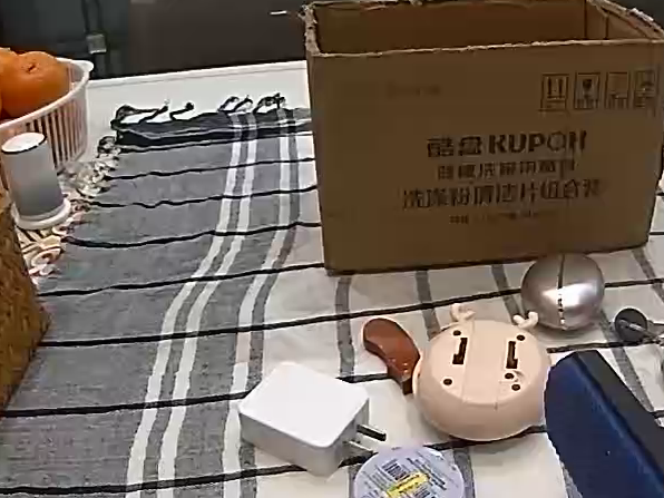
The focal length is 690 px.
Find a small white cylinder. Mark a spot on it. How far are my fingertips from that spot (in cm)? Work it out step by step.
Where the fingertips would meet: at (261, 339), depth ≈ 13.1 cm
Small white cylinder: at (36, 178), depth ≈ 54.3 cm
Forward = object depth - fingertip depth = 54.3 - 13.1 = 41.2 cm
Right of the fingertips ≈ -18.6 cm
Down from the fingertips ≈ -2.0 cm
Total distance = sqrt(forward^2 + right^2 + down^2) = sqrt(41.2^2 + (-18.6)^2 + (-2.0)^2) = 45.2 cm
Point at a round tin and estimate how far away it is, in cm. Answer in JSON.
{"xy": [407, 496], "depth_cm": 26.1}
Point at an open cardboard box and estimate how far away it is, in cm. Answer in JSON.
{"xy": [491, 135], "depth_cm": 39.3}
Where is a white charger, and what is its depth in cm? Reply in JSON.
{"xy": [305, 418], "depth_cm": 30.7}
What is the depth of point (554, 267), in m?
0.38
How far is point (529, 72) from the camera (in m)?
0.37
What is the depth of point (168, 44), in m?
0.93
